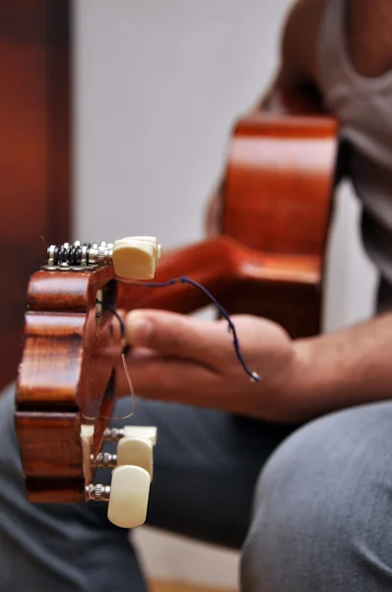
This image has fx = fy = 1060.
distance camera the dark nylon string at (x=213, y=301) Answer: 38.5 cm
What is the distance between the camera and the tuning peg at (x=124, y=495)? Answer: 30.7 cm
